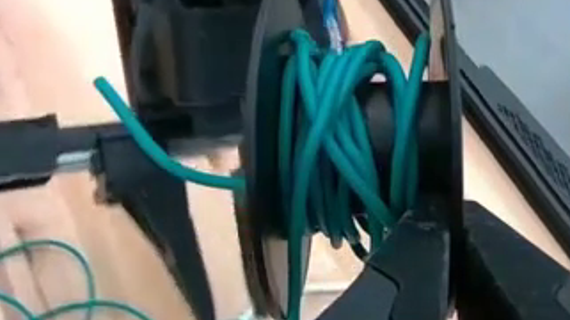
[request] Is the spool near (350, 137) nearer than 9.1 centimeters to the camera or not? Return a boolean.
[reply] False
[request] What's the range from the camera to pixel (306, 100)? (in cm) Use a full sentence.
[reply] Looking through the camera, pixel (306, 100) is about 11.4 centimeters away.
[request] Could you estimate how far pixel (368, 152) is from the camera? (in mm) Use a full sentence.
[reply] The depth of pixel (368, 152) is 115 millimeters.
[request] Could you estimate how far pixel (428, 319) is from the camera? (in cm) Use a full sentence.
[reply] The z-distance from the camera to pixel (428, 319) is 6.1 centimeters.
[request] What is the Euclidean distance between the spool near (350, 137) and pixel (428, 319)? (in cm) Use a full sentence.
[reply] The 3D distance between the spool near (350, 137) and pixel (428, 319) comes to 5.8 centimeters.
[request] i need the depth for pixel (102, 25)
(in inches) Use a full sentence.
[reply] Measured from the camera, pixel (102, 25) is 17.6 inches away.
